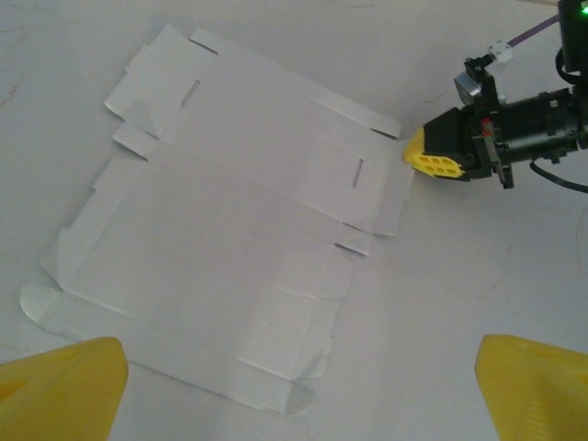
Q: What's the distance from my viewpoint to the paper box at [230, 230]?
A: 32.9 cm
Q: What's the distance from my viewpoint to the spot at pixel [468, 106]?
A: 36.2 cm
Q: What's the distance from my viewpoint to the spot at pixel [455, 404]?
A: 32.8 cm
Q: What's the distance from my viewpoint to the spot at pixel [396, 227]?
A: 38.3 cm
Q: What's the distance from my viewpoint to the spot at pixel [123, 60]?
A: 36.5 cm
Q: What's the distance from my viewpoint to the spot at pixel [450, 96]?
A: 49.0 cm
